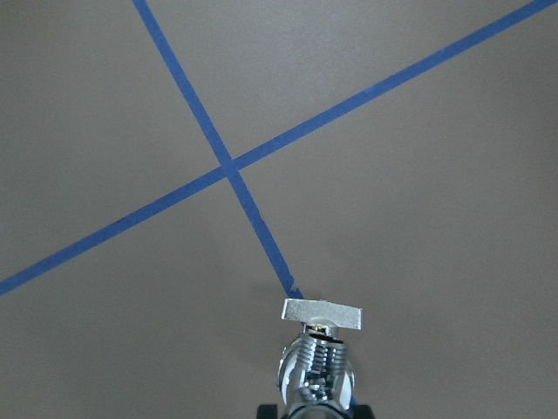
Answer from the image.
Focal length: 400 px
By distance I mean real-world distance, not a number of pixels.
* **range the point at (74, 328) to the point at (420, 110):** 31 cm
* **range the point at (173, 18) to the point at (275, 340):** 27 cm
* **distance the point at (539, 105) to the point at (49, 401):** 43 cm
* **depth at the point at (74, 328):** 30 cm
* **distance camera to the point at (151, 233):** 31 cm
* **range to the point at (420, 110):** 31 cm
* **depth of the point at (539, 105):** 30 cm
* **the point at (173, 18) z-depth:** 34 cm
